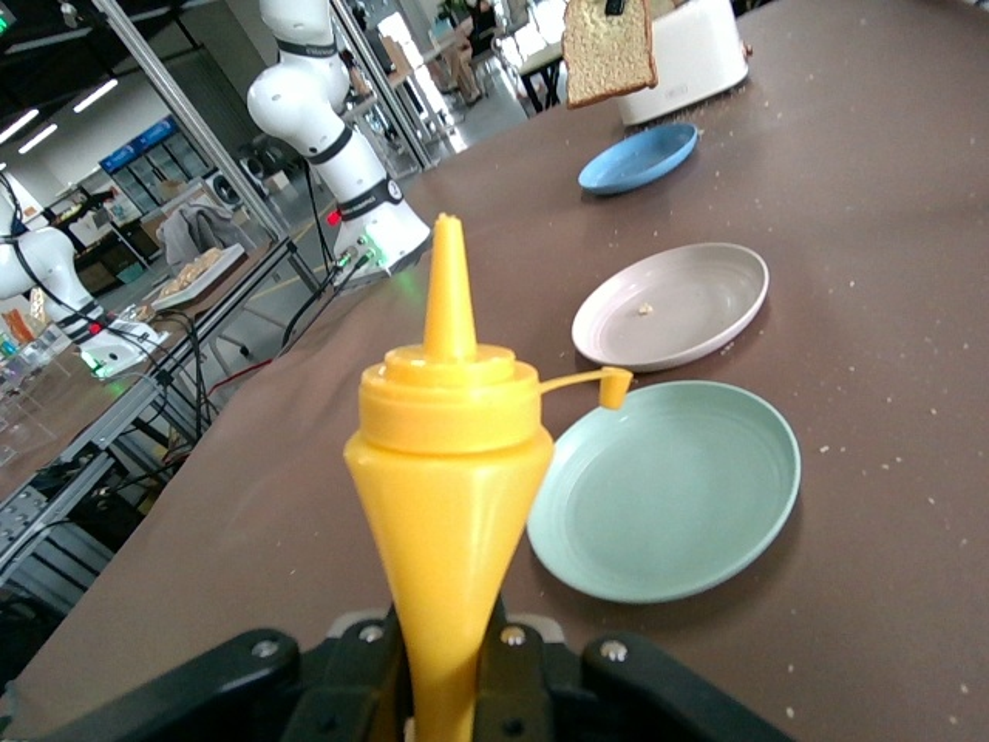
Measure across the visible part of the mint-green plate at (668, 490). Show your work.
Real span ≈ 19.2 cm
Edge pixels: (536, 554), (792, 432)
Span in the image = √((792 − 536)² + (554 − 432)²) = 284 px
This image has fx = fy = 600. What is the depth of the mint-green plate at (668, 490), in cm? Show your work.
Depth = focal length × real span ÷ span in the image = 600 × 19.2 ÷ 284 = 40.6 cm
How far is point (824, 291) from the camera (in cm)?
53.5
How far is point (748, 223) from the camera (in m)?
0.687
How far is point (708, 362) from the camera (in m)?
0.533
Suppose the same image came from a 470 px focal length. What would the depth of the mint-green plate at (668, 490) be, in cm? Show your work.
Depth = focal length × real span ÷ span in the image = 470 × 19.2 ÷ 284 = 31.8 cm
